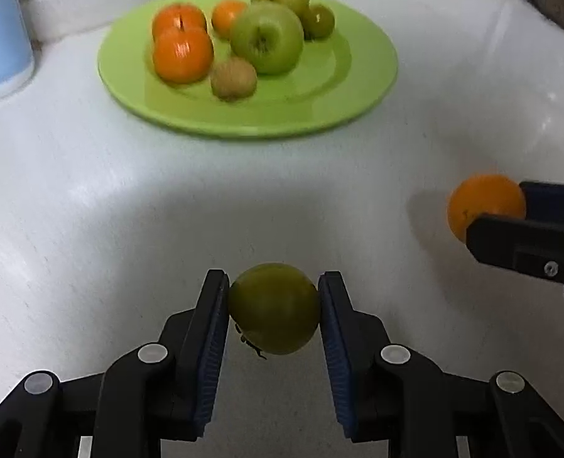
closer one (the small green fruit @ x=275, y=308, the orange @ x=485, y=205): the small green fruit
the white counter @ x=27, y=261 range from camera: 0.161m
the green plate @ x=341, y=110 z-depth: 0.216m
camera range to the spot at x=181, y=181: 0.198m
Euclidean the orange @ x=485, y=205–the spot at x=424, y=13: 0.338m
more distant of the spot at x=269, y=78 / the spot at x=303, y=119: the spot at x=269, y=78
